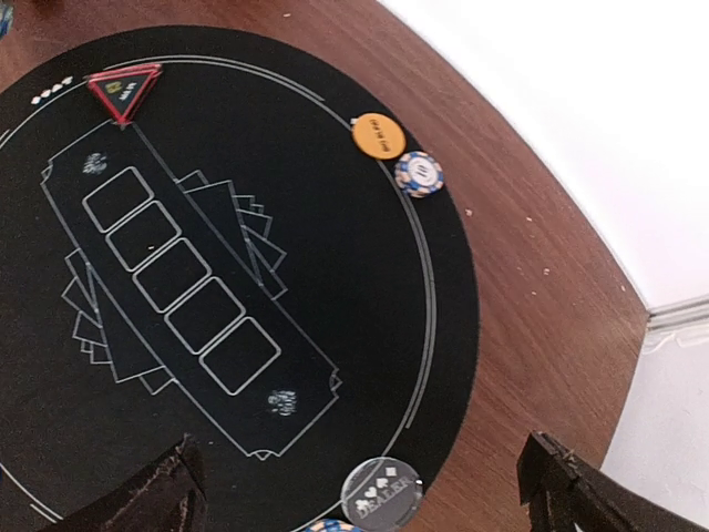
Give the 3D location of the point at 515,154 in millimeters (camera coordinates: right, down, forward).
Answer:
(181, -126, 401)

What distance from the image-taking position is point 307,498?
0.221 metres

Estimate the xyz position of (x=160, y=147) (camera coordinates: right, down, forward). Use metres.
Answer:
(-0.151, -0.087, 0.248)

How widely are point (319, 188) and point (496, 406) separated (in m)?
0.238

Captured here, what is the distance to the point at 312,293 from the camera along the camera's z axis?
10.41 inches

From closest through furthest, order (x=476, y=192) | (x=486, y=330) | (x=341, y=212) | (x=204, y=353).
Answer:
(x=204, y=353) < (x=341, y=212) < (x=486, y=330) < (x=476, y=192)

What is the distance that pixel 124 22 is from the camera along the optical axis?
0.860 feet

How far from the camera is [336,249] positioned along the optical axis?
0.280m

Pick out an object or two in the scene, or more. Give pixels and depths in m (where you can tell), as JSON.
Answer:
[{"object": "clear dealer disc", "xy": [381, 491]}, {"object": "chip", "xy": [419, 173], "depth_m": 0.309}, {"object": "orange button", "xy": [377, 135], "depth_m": 0.321}]

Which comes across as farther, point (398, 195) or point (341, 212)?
point (398, 195)

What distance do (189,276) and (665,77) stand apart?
479 mm

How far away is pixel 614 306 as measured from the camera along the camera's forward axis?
405 mm

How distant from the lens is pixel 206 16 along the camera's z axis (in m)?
0.298

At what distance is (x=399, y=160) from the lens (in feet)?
1.072

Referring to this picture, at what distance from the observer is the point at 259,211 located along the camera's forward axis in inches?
10.46

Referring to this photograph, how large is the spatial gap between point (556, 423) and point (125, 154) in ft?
1.489

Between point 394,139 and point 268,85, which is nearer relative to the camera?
point 268,85

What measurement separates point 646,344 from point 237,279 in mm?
586
